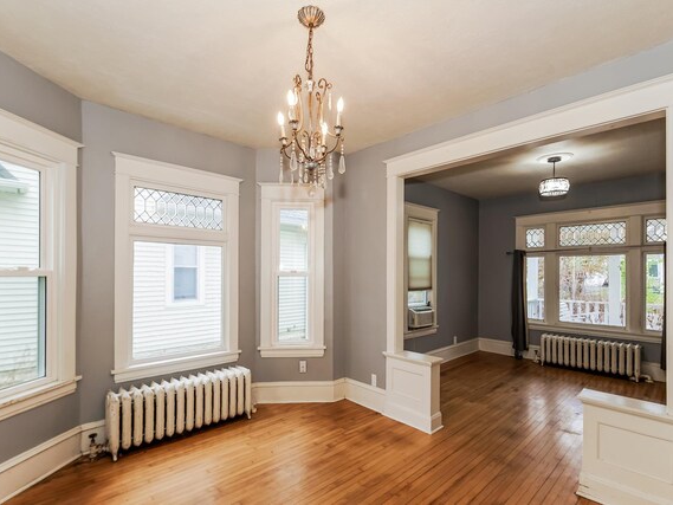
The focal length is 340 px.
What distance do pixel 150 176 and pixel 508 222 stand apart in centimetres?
594

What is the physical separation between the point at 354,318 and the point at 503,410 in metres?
1.93

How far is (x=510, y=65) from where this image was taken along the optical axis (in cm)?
243

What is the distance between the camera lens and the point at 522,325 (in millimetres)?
6044

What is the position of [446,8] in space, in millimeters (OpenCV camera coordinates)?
(600, -1327, 1879)

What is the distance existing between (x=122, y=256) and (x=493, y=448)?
373 cm

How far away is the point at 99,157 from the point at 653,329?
23.7 ft

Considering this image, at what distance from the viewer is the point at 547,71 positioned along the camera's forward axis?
2.49 metres

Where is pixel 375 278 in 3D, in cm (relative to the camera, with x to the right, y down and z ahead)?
(45, 30, 394)

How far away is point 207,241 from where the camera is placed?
12.0 feet

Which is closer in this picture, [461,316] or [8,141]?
[8,141]

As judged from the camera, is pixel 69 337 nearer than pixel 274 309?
Yes

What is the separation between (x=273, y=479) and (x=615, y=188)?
617 cm

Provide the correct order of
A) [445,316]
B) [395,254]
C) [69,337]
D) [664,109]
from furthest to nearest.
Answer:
[445,316]
[395,254]
[69,337]
[664,109]

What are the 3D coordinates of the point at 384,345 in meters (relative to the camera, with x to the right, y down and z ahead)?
(0.54, 1.03, 3.81)

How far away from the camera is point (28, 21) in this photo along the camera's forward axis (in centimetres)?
202

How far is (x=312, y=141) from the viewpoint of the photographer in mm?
2073

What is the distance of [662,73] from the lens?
2180 millimetres

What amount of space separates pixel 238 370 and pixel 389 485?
1836 mm

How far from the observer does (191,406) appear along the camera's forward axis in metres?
3.19

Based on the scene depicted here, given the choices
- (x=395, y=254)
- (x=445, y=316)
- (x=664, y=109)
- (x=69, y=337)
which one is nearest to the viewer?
(x=664, y=109)

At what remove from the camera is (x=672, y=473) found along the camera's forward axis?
209 centimetres

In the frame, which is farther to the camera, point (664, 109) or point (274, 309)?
point (274, 309)
